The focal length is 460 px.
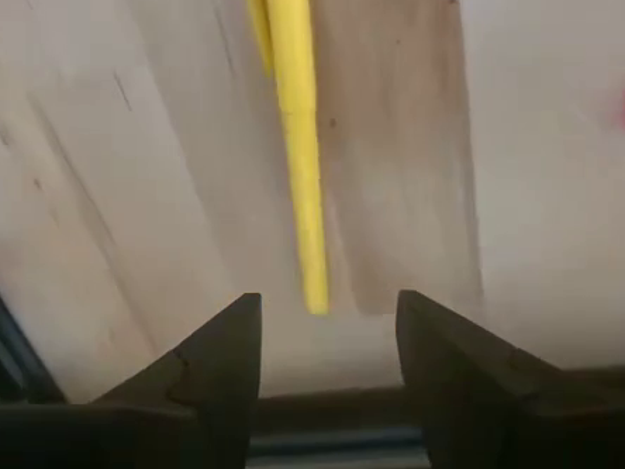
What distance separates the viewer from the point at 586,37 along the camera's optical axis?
0.128 meters

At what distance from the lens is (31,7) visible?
0.441 ft

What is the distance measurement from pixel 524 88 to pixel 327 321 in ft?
0.351

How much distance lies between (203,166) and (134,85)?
0.112ft

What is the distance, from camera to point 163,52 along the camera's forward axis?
13.9 cm

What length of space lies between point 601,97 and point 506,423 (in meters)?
0.111

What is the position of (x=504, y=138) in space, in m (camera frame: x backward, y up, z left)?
(-0.143, 0.029, -0.059)

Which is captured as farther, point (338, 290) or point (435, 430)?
point (338, 290)

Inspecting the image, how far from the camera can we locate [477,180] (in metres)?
0.150

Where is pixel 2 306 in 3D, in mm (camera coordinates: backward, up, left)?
(-195, -32, 139)

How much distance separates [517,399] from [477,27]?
10.6 cm

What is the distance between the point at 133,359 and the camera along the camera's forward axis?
0.204 meters

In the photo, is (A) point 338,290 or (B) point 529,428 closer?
(B) point 529,428

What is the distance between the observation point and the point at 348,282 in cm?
17.3

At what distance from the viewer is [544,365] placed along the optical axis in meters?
0.071

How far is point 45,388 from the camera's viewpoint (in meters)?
0.214

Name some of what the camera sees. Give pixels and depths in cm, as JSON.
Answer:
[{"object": "yellow marker", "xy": [296, 133], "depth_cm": 13.1}]

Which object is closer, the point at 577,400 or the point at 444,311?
the point at 577,400
